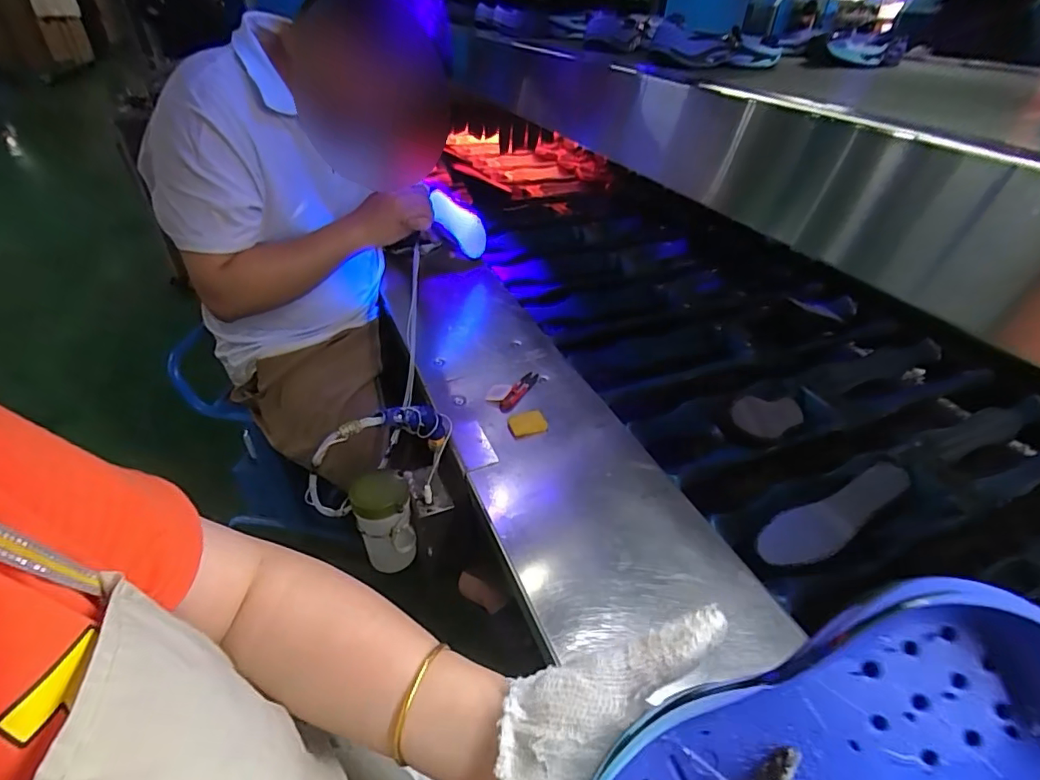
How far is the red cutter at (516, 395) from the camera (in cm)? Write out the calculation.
Edges: (536, 372), (501, 411)
Physical size across the view ≈ 8.0 cm
Size in the image = √((536 − 501)² + (411 − 372)²) = 52 px
Focal length ≈ 510 px
Distance = focal length × physical size / size in the image = 510 × 8.0 / 52 = 78.5 cm
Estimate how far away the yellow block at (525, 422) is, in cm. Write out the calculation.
Edges: (508, 428), (546, 419)
Physical size across the view ≈ 5.5 cm
Size in the image = √((546 − 508)² + (428 − 419)²) = 39 px
Distance = focal length × physical size / size in the image = 510 × 5.5 / 39 = 71.9 cm
